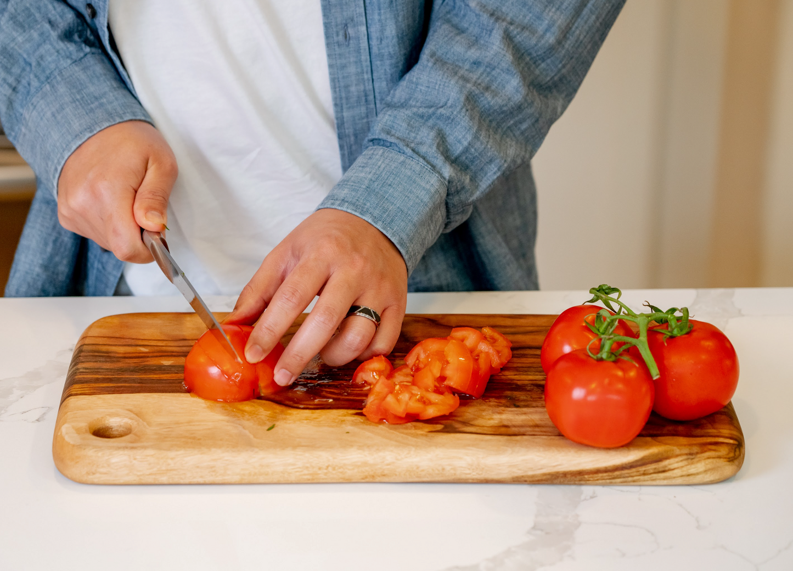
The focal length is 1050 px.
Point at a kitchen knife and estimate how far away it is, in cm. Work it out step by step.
Location: (184, 285)
Endpoints: (144, 230), (240, 362)
Size in pixels = √((240 - 144)² + (362 - 230)²) = 163 px
True size ≈ 12.5 cm
Depth = focal length · true size / size in pixels = 1050 · 12.5 / 163 = 80.5 cm
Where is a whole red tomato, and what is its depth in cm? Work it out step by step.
Location: (598, 399)
Endpoints: (545, 388), (652, 409)
Size in pixels = √((652 - 545)² + (409 - 388)²) = 109 px
True size ≈ 7.3 cm
Depth = focal length · true size / size in pixels = 1050 · 7.3 / 109 = 70.3 cm
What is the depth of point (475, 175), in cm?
92.2
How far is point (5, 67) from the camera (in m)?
0.972
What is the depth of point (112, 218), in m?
0.852
